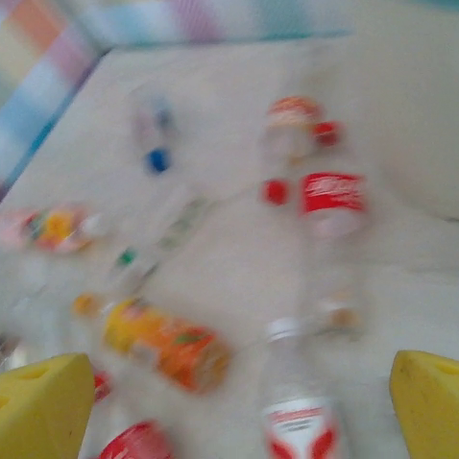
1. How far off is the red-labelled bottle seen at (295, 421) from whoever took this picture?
11.2in.
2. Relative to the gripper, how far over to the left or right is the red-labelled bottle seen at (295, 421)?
Right by 1.7in.
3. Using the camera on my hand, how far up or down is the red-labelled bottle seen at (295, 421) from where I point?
Down by 7.2in.
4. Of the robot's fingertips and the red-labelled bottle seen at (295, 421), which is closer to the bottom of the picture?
The red-labelled bottle seen at (295, 421).
